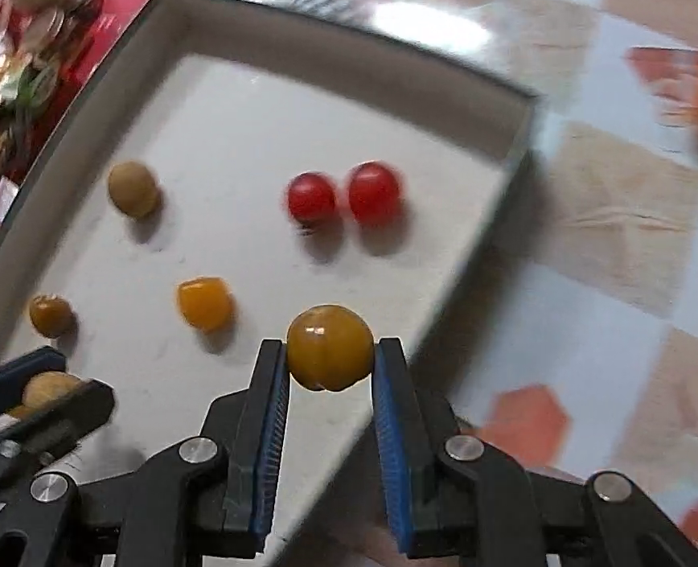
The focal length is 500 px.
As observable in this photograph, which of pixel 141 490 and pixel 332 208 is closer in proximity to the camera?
pixel 141 490

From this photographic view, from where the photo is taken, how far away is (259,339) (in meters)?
0.192

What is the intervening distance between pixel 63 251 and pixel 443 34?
22.2cm

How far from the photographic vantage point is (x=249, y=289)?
198 mm

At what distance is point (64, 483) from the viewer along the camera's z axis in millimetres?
65

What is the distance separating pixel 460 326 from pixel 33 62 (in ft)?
1.945

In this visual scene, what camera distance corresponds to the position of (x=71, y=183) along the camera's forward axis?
23.7 centimetres

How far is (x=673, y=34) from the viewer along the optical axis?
170 mm

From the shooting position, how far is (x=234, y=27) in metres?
0.225

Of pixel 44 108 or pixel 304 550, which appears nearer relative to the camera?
pixel 304 550

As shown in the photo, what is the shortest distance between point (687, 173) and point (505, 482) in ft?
0.525

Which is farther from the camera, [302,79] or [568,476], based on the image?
[302,79]

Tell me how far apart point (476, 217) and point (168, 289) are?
133mm

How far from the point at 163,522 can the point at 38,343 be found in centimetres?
21.5

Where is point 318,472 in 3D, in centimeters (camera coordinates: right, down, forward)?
(-1.1, 7.1, 17.5)

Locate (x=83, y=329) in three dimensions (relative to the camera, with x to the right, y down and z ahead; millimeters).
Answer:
(-129, 25, 218)

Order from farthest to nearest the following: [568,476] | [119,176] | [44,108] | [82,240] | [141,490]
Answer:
1. [44,108]
2. [82,240]
3. [119,176]
4. [568,476]
5. [141,490]

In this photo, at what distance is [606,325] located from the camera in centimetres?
16.1

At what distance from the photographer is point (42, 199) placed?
22.5cm

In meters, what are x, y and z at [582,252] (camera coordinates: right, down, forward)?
(0.086, -0.010, 0.168)

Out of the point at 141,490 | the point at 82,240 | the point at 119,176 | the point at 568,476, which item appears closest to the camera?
the point at 141,490

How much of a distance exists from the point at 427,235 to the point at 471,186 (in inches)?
1.02

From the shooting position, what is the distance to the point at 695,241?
155 mm
